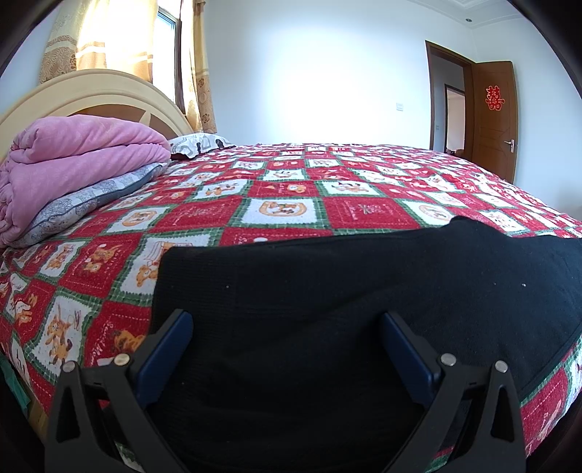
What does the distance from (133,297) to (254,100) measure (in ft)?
7.885

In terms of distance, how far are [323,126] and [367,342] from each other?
2.415 metres

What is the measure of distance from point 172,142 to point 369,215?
976mm

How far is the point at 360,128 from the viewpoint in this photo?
2.057m

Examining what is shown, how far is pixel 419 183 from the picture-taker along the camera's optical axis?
0.420 meters

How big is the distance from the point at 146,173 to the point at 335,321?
0.617 meters

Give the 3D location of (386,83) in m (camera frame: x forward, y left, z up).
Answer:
(1.750, -1.115, 1.812)

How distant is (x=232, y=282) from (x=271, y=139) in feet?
7.739

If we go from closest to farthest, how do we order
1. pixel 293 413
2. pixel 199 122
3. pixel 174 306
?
pixel 293 413 < pixel 174 306 < pixel 199 122

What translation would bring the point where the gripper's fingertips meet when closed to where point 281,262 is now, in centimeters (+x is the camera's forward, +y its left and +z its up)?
(-0.3, 0.1, 2.7)

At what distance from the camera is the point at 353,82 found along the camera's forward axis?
179.1 cm

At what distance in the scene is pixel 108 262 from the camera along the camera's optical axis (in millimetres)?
172

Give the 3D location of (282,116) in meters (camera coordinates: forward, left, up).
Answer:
(2.029, 0.020, 1.376)

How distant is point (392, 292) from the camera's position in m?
0.113

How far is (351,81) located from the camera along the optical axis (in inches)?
70.40

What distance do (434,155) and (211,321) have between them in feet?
4.628

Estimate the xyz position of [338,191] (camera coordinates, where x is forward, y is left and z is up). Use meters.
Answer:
(0.304, -0.077, 0.082)

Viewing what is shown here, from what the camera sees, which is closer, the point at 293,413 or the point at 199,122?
the point at 293,413

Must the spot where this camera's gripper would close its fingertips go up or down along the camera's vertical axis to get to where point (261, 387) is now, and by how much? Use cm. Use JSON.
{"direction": "down", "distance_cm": 2.5}

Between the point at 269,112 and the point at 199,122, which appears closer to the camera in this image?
the point at 199,122

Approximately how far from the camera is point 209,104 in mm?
1480

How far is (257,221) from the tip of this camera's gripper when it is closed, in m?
0.109

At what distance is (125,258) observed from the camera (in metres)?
0.176

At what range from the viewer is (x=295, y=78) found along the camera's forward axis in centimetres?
180.7

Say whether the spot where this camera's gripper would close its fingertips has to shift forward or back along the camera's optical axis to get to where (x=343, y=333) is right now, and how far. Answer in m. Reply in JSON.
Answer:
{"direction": "back", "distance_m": 0.032}

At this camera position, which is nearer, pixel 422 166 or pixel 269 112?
pixel 422 166

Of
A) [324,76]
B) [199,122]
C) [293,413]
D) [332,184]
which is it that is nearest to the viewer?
[293,413]
